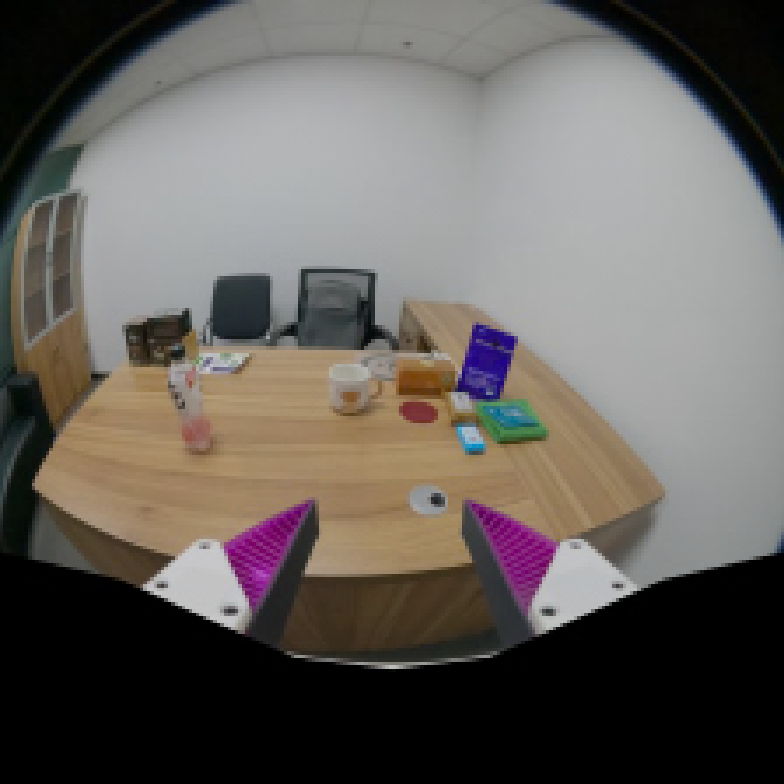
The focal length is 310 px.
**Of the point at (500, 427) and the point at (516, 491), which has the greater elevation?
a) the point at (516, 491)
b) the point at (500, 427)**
b

